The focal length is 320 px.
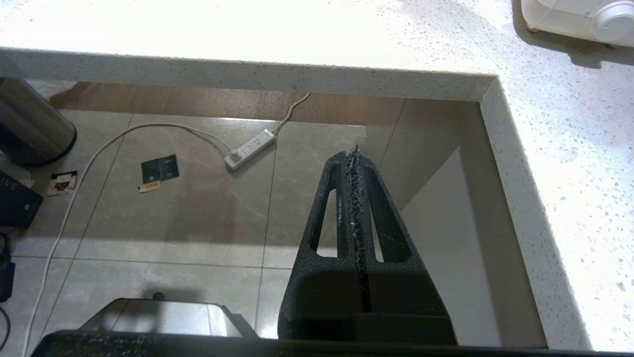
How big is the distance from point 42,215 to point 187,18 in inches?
45.30

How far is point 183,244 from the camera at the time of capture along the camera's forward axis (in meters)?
1.056

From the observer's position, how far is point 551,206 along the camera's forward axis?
23.6cm

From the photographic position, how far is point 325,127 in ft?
4.382

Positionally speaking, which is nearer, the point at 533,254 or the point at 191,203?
the point at 533,254

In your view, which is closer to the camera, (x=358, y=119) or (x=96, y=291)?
(x=96, y=291)

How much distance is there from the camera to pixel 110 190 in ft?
3.741

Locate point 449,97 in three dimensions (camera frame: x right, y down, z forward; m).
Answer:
(0.133, -0.083, 0.323)

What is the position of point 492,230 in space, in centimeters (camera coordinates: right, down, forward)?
(18.4, 5.4, 33.7)

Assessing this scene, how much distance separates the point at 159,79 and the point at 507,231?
14.69 inches

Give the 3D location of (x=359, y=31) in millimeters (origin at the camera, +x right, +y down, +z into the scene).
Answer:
(41, -147, 319)

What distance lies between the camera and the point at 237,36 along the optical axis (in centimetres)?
30.8

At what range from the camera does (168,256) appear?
1.034m

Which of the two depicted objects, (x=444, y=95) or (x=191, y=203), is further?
(x=191, y=203)

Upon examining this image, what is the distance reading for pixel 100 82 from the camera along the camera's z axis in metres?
0.321

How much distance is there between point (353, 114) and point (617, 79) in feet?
3.627

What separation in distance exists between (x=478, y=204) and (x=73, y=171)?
4.457ft

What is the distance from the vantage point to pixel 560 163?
0.254 m

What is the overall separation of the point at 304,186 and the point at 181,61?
90.5 cm

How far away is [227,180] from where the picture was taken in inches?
46.59

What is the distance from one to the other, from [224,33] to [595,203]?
0.348 m

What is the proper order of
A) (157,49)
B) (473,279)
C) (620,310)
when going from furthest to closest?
(473,279) → (157,49) → (620,310)

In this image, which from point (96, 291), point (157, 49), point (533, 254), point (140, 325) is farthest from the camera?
point (96, 291)
